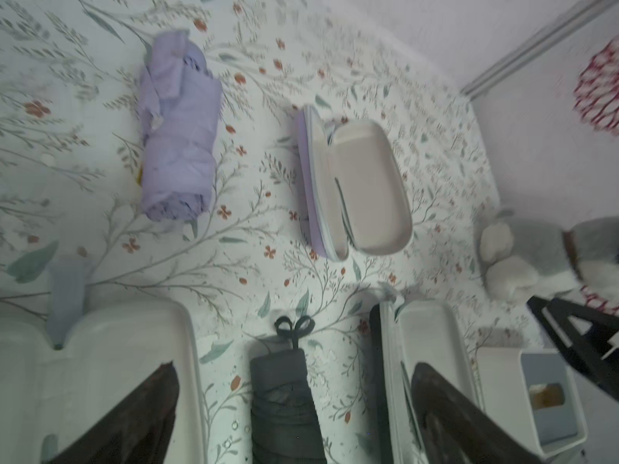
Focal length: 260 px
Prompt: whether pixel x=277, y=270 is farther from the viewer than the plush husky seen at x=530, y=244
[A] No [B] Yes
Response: A

